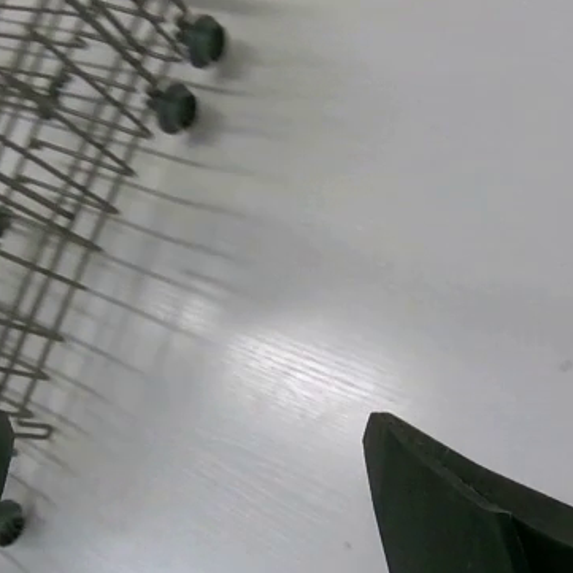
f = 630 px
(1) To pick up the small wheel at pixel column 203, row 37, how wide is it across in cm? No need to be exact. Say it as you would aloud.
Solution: three centimetres
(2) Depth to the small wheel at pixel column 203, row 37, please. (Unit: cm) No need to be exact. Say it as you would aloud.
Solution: forty-three centimetres
